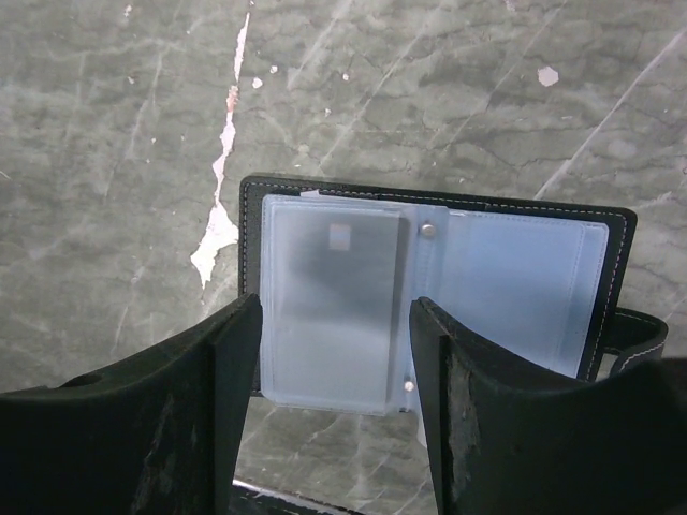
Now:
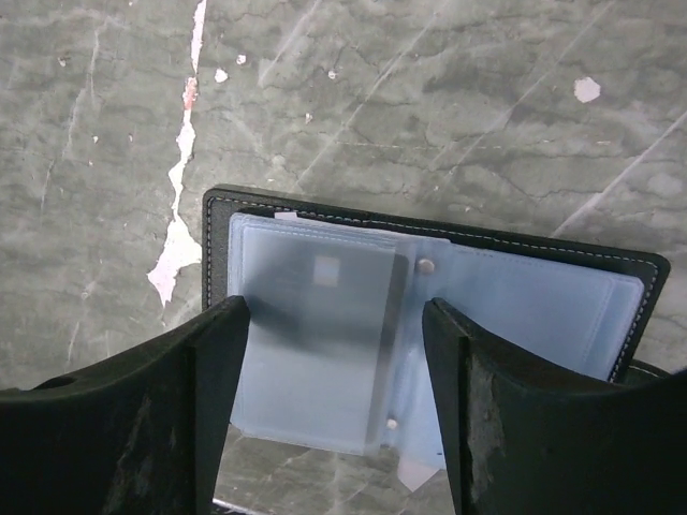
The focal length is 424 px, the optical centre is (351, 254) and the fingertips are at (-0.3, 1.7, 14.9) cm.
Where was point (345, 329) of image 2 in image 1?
[359, 291]
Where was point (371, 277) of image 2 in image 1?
[380, 240]
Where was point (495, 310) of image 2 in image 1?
[488, 264]
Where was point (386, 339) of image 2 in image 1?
[397, 299]
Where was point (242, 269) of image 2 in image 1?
[271, 244]
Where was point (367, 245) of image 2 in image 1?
[375, 211]
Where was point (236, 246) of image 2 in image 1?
[267, 223]
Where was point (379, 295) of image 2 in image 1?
[388, 257]
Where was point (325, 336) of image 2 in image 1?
[342, 299]
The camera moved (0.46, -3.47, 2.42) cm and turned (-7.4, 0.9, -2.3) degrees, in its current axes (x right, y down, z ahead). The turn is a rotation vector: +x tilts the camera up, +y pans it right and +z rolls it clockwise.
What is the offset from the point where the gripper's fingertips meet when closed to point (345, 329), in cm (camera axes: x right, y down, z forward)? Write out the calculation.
Same point in image 1: (359, 291)
Lens distortion: small
With the camera's turn undone = (359, 291) rotated by (7.4, -0.9, 2.3) degrees = (352, 236)
Parallax in y = 236 - 329 = -93 px
Pixels from centre = 236 - 254 = -18 px
Depth = (focal length * move down - pixels from centre * move ahead) / parallax = (424 * (-3.47) - (-18) * 2.42) / (-93) = (-1471.28 - (-43.56)) / (-93) = -1427.72 / (-93) = 15.4 cm
Right of the camera = (x - centre x) * depth / focal length = (345 - 351) * 15.4 / 424 = -0.2 cm
Down from the camera = (y - centre y) * depth / focal length = (329 - 254) * 15.4 / 424 = 2.7 cm
From the fingertips = (right, down, depth) - fingertips = (-0.2, 2.7, 15.4) - (-0.3, 1.7, 14.9) = (0.1, 1.0, 0.5) cm
If I closed now, would that point be between the fingertips? maybe
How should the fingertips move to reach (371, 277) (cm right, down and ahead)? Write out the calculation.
Same point in image 1: (380, 240)
Lens distortion: small
With the camera's turn undone = (380, 240) rotated by (7.4, -0.9, 2.3) degrees = (375, 186)
Parallax in y = 186 - 277 = -91 px
Pixels from centre = 186 - 254 = -68 px
Depth = (focal length * move down - pixels from centre * move ahead) / parallax = (424 * (-3.47) - (-68) * 2.42) / (-91) = (-1471.28 - (-164.56)) / (-91) = -1306.72 / (-91) = 14.4 cm
Right of the camera = (x - centre x) * depth / focal length = (371 - 351) * 14.4 / 424 = 0.7 cm
Down from the camera = (y - centre y) * depth / focal length = (277 - 254) * 14.4 / 424 = 0.8 cm
From the fingertips = (right, down, depth) - fingertips = (0.7, 0.8, 14.4) - (-0.3, 1.7, 14.9) = (1.0, -0.9, -0.5) cm
If I closed now, would that point be between the fingertips? maybe
